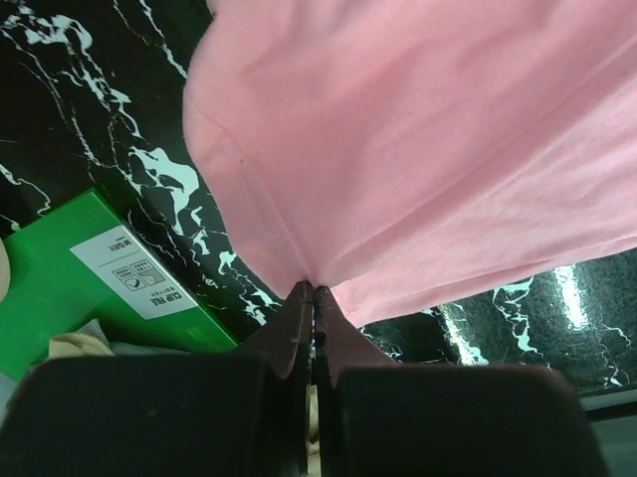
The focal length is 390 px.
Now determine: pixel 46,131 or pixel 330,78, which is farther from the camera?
That would be pixel 46,131.
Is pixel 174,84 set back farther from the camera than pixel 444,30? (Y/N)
Y
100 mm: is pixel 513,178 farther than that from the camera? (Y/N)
Y
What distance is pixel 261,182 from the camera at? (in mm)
Pixel 261,182 sits about 193 mm away.
